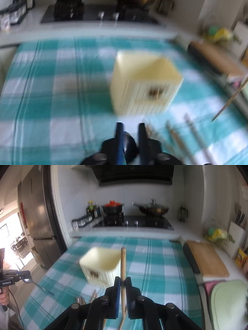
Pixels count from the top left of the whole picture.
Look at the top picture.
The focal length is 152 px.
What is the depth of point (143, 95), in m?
0.353
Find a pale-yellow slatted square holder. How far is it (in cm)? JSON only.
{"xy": [145, 83], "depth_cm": 32.5}
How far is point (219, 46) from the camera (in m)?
0.899
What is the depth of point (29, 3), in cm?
75.3
